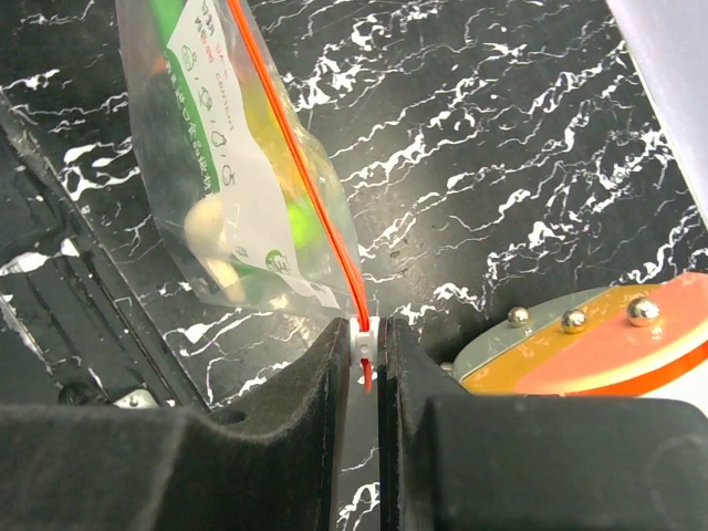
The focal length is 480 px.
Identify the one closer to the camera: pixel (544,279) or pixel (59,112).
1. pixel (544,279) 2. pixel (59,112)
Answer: 2
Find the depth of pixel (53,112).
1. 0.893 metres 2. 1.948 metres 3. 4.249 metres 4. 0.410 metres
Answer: 4
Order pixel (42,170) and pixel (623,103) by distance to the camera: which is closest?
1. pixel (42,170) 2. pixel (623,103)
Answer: 1
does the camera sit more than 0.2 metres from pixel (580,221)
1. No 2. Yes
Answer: 2
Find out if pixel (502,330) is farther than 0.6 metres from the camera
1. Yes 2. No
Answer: 2
